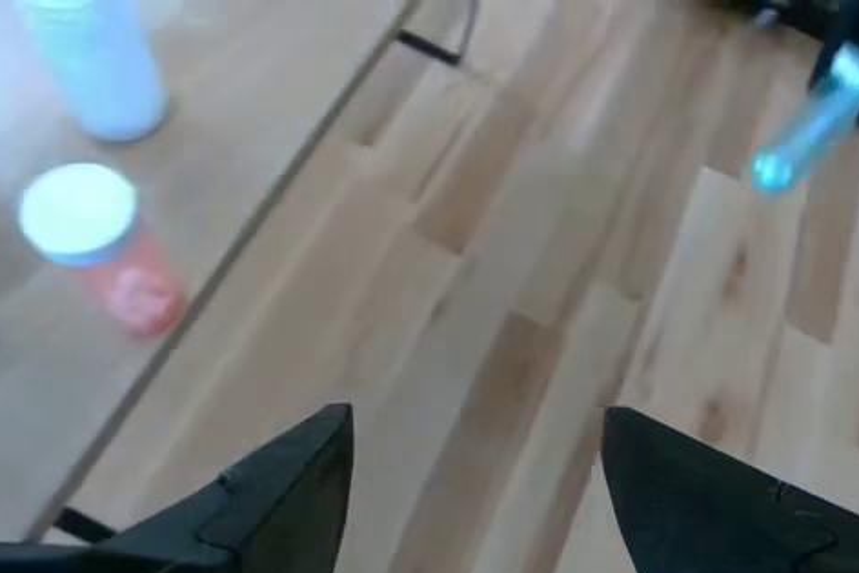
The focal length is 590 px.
Per the end effector's camera, does it need to go up or down to point at the white bottle at <86, 30>? Answer in JSON. -> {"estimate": "up"}
In the image seen by the wrist camera, must the arm shift upward or downward to aim at the pink bottle at <80, 226>? Answer in JSON. -> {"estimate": "up"}
Does aligning the hand with the pink bottle at <80, 226> involve moving right? Answer in JSON. -> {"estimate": false}
please estimate depth for the pink bottle at <80, 226>
Answer in centimetres. Answer in JSON. -> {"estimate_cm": 14.5}
5 cm forward along the gripper axis — would that still leave it short of the white bottle at <86, 30>? Answer in JSON. -> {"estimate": true}
Is the white bottle at <86, 30> on the left or right of the gripper as seen in the photo? Answer in JSON. -> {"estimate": "left"}
